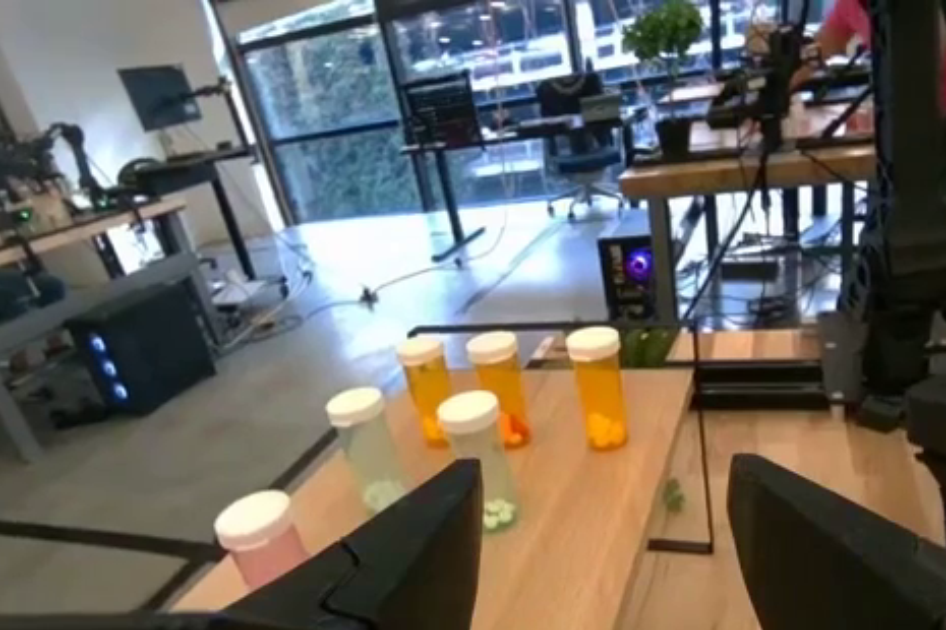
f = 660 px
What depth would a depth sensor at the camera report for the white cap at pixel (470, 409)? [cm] 28.1cm.
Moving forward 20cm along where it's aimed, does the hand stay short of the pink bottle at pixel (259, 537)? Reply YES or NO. NO.
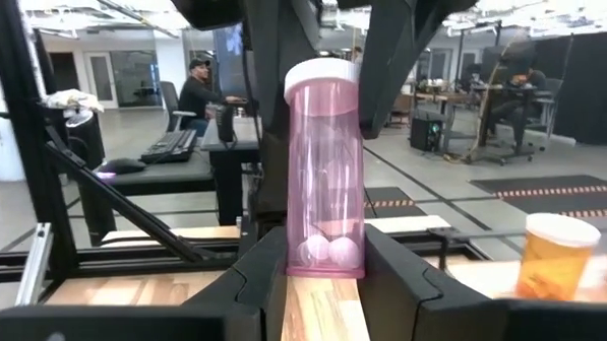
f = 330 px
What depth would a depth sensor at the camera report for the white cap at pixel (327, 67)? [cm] 10.2cm.
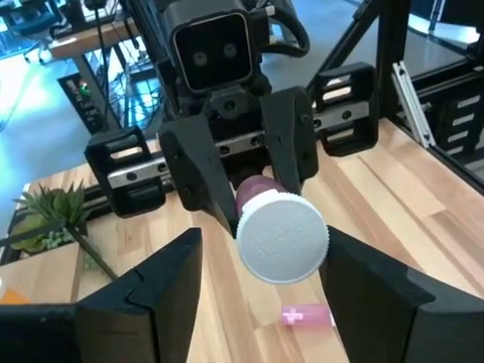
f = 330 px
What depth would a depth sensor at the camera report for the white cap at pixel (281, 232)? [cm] 9.0cm.
